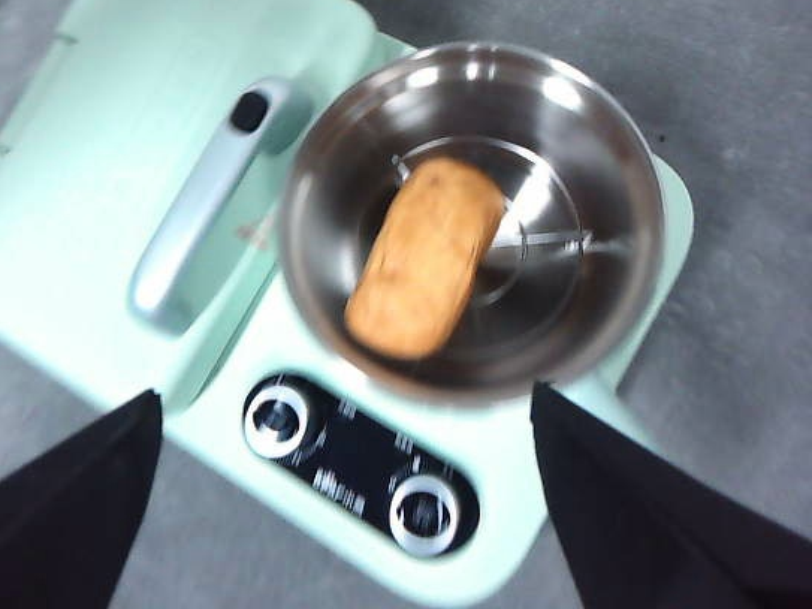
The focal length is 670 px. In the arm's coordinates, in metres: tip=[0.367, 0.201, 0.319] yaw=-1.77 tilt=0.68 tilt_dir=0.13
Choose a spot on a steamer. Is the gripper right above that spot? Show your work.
Steamer: pixel (610, 160)
Spot straight below the gripper: (456, 423)
Offset right in the picture ~ 0.069 m
Offset up in the picture ~ 0.097 m
Picture right, in the arm's axes = (cos(yaw), sin(yaw)) = (cos(-1.77), sin(-1.77)) = (-0.198, -0.980)
Picture up, in the arm's axes = (-sin(yaw), cos(yaw)) = (0.980, -0.198)
Move = offset right * picture right + offset up * picture up = 0.069 * (-0.198, -0.980) + 0.097 * (0.980, -0.198) = (0.081, -0.087) m
Target = tip + move = (0.367, 0.201) + (0.081, -0.087) = (0.448, 0.114) m
Distance to move = sqrt(0.081**2 + (-0.087)**2) = 0.119 m
Lined up (within 0.02 m)? 0.119 >= 0.02, so no
